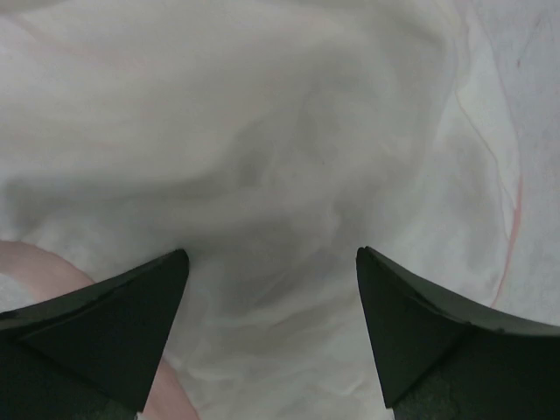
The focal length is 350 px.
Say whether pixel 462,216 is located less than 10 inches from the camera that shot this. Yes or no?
yes

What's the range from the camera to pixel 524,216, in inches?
7.3

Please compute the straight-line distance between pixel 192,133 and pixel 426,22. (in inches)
4.3

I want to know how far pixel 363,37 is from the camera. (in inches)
5.6

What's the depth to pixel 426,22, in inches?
5.7

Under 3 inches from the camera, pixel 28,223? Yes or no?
no

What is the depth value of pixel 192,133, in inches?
5.4

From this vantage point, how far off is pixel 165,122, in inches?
5.3

